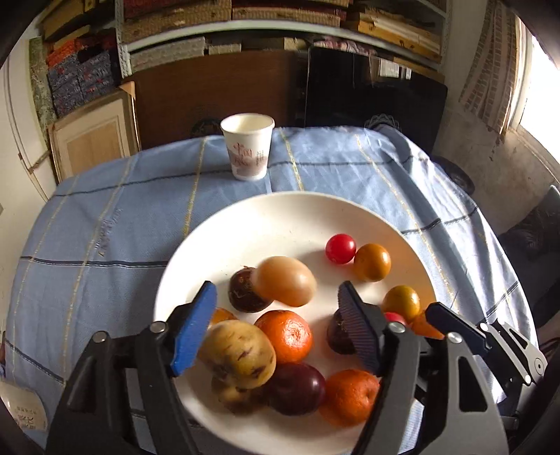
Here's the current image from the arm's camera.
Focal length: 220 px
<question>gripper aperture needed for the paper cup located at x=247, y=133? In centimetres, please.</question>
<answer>6.0 cm.</answer>
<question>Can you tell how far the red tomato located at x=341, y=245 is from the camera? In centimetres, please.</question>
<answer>20.3 cm.</answer>
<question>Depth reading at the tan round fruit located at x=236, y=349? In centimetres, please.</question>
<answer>9.6 cm.</answer>
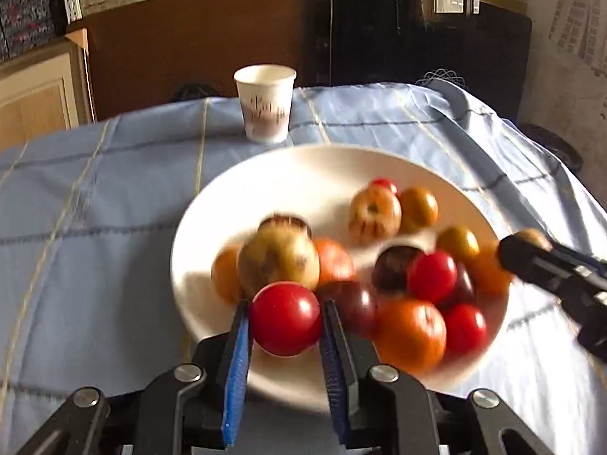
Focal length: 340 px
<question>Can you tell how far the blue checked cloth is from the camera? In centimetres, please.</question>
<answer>23.3 cm.</answer>
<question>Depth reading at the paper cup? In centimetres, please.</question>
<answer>34.8 cm.</answer>
